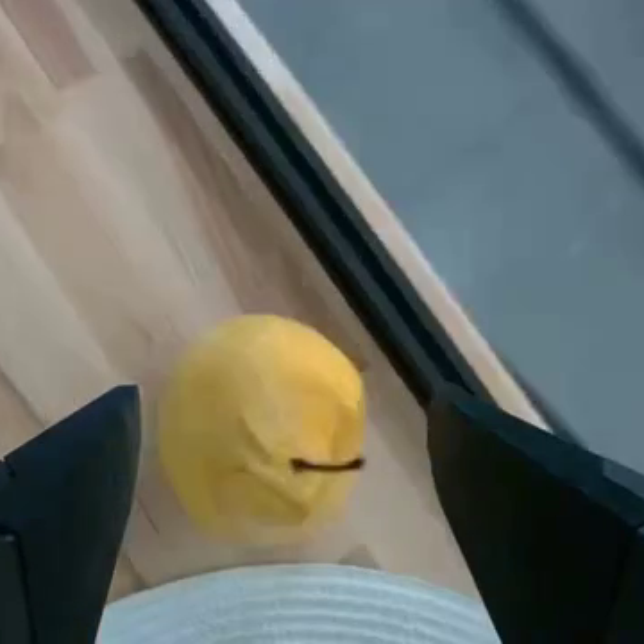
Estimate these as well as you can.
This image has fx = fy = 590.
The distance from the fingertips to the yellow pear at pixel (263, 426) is 6.9 centimeters.
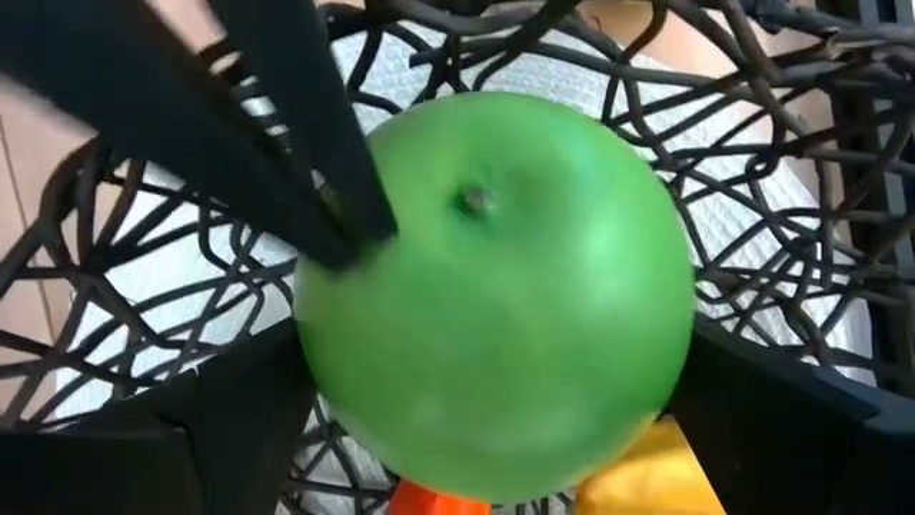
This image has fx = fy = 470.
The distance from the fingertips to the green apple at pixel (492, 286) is 3.9 centimeters.
